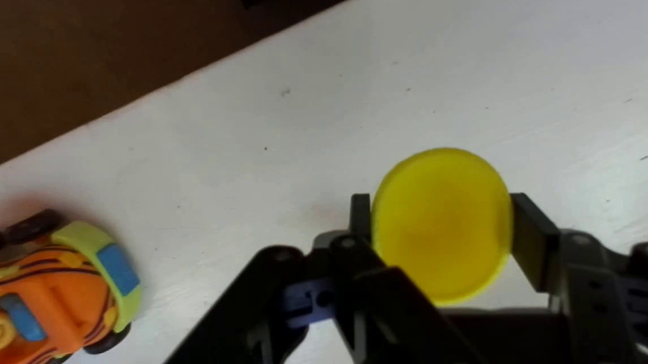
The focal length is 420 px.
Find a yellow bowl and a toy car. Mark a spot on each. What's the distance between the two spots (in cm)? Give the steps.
Yellow bowl: at (442, 222), depth ≈ 16.3 cm
Toy car: at (62, 295), depth ≈ 22.8 cm
Offset across the image ≈ 20.2 cm
Depth offset = 22.8 - 16.3 = 6.5 cm
Total distance = √(offset across the image² + depth offset²) = √(20.2² + 6.5²) = 21.2 cm
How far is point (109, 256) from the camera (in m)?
0.253
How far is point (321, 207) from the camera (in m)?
0.264
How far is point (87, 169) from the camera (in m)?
0.261
